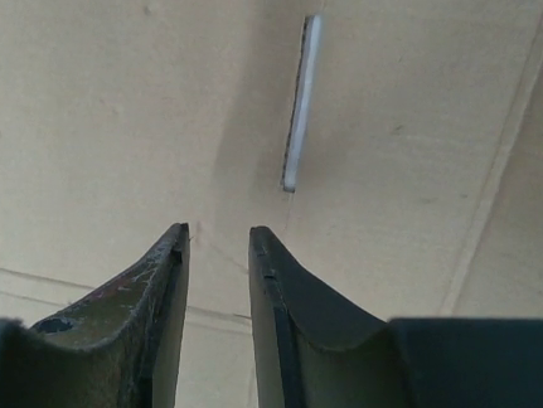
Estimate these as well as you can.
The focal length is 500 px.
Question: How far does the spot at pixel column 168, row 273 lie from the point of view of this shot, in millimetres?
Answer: 107

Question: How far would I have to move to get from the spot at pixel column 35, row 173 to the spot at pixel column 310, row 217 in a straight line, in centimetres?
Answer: 10.6

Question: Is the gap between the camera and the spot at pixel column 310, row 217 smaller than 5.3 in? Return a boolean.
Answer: false

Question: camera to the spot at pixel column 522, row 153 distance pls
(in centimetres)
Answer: 16.1

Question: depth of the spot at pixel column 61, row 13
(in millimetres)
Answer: 153

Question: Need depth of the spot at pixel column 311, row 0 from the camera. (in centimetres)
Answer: 14.5

